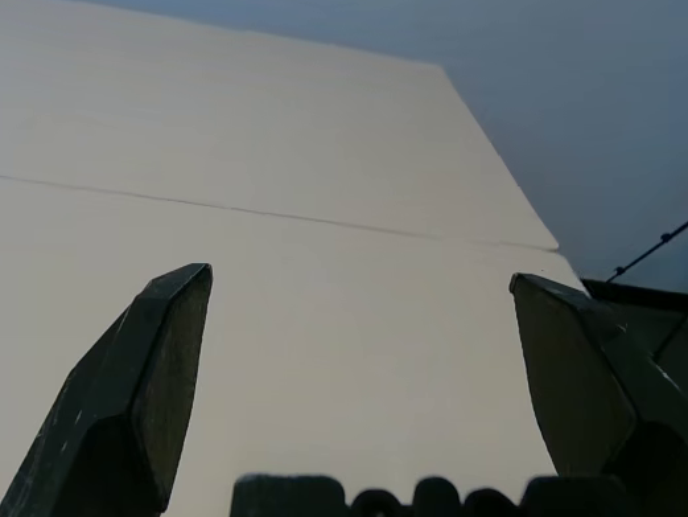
what is distance of the surface at (237, 417) to the camera
Report lengths in millimeters. Return JSON. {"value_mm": 277}
Which is the more distant of the surface at (571, 40) and the surface at (130, 376)? Return JSON. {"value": "surface at (571, 40)"}
The surface at (106, 481) is less than 40 mm from camera, true? Return JSON. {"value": false}
Checking: how far is the surface at (412, 380) from my camera right now, in millimeters? Return JSON. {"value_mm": 317}
Give me the range from the camera to the surface at (5, 277). Report lengths in millimeters. Return JSON. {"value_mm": 333}
Give me the depth of the surface at (40, 314). Report lengths in millimeters. Return JSON. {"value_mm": 312}
